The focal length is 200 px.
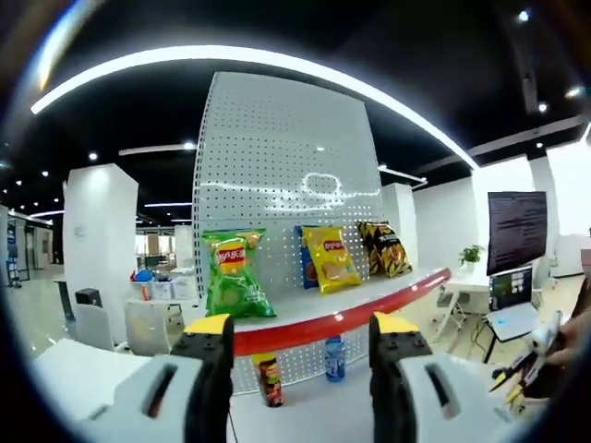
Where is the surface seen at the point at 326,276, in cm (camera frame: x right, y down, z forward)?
(6.0, 12.8, 45.9)

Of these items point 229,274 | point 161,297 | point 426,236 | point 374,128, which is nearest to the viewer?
point 229,274

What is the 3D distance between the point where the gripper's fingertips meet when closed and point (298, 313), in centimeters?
21.9

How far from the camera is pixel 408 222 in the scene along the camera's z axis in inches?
159.80

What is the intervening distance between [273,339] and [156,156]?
3345 mm

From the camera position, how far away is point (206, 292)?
0.469m

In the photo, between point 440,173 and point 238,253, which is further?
point 440,173

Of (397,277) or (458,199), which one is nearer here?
(397,277)

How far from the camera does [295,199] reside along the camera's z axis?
0.612 meters

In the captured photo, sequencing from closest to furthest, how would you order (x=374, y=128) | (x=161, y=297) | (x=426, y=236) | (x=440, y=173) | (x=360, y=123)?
1. (x=360, y=123)
2. (x=161, y=297)
3. (x=374, y=128)
4. (x=440, y=173)
5. (x=426, y=236)

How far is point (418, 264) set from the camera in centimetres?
439.0

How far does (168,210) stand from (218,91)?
5.487 metres

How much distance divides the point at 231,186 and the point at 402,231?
164.24 inches

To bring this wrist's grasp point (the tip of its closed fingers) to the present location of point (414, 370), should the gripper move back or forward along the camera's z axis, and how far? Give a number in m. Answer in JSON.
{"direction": "back", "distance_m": 0.079}

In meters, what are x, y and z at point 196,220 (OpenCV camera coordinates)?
(-0.295, -0.010, 0.487)

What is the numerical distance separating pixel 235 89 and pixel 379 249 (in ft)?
2.506

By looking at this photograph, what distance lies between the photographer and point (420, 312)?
100.79 inches

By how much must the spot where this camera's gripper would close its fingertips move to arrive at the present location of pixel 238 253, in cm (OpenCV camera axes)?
(-10.5, 0.0, 19.3)

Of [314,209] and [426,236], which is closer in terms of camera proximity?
[314,209]

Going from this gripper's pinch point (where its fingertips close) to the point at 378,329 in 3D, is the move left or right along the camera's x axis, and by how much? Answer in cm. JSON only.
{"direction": "right", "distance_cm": 4.1}

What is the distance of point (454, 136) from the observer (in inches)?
89.09

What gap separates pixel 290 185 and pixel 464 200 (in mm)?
4712

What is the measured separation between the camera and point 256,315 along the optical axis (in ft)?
0.940

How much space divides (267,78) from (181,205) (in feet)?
16.268

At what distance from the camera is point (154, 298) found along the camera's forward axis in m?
1.786

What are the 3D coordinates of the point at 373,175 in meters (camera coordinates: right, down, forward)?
(0.302, -0.202, 0.762)

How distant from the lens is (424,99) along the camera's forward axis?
5.407 feet
